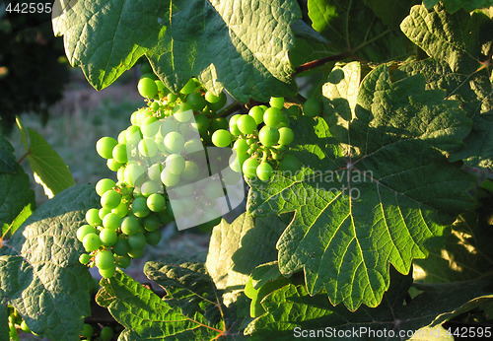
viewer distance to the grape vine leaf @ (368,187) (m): 0.47
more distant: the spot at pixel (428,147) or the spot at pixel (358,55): spot at pixel (358,55)
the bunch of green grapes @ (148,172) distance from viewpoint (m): 0.49
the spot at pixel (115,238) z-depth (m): 0.49
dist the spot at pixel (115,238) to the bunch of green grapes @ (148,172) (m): 0.05
